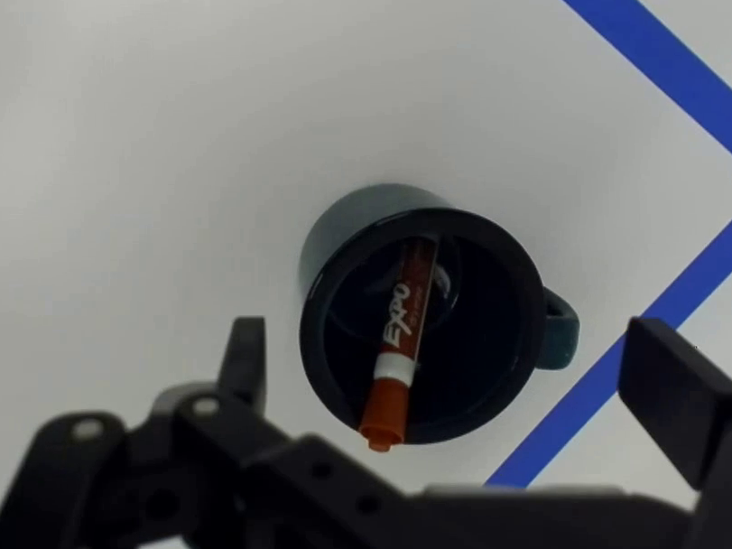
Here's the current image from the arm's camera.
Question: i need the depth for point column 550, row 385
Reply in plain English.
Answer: 41.0 cm or so.

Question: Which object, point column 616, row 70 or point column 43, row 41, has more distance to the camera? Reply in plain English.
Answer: It would be point column 616, row 70.

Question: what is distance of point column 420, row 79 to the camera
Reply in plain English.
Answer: About 34.0 cm from the camera.

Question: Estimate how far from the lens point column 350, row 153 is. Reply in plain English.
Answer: 34.5 cm, roughly.

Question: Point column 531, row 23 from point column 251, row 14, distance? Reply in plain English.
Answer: approx 14.1 cm

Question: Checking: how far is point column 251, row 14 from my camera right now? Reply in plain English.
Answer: About 31.6 cm.

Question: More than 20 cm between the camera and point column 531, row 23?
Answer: Yes

